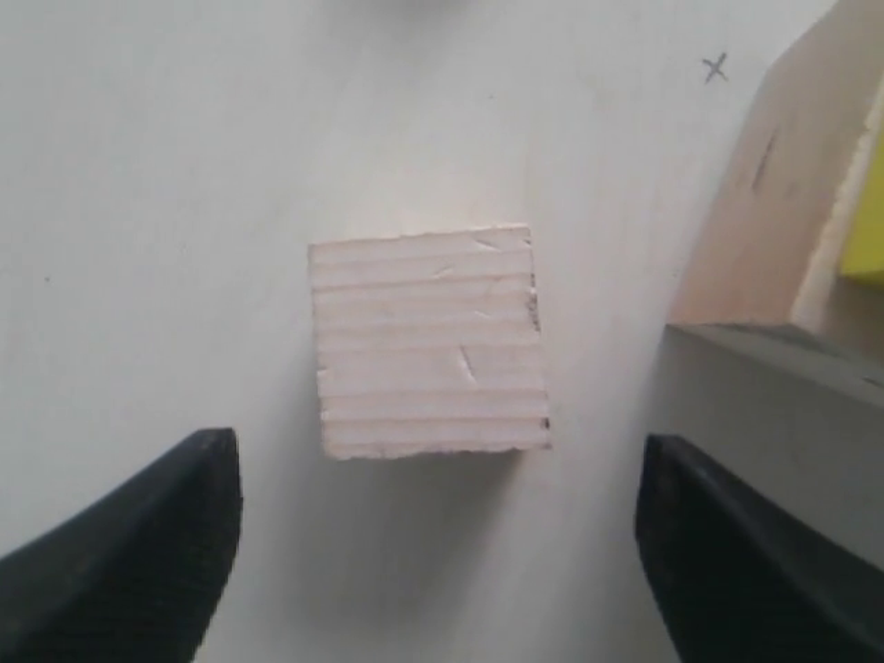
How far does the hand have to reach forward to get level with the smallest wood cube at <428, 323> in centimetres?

3.5 centimeters.

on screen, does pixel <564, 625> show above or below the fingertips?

Below.

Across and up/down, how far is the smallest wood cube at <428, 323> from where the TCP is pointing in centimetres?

Left: 0.4 centimeters and up: 1.6 centimeters.

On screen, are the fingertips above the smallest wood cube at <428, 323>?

No.

